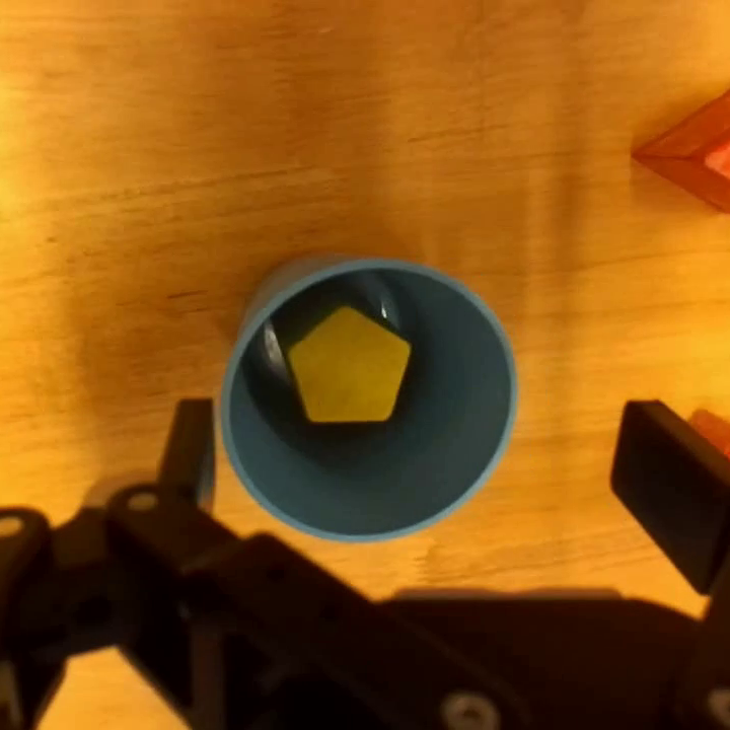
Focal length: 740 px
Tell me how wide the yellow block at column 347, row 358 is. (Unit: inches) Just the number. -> 1.5
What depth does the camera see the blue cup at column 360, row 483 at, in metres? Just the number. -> 0.215
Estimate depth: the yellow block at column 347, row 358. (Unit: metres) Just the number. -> 0.238
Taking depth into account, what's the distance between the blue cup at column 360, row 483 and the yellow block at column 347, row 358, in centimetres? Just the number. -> 4.3
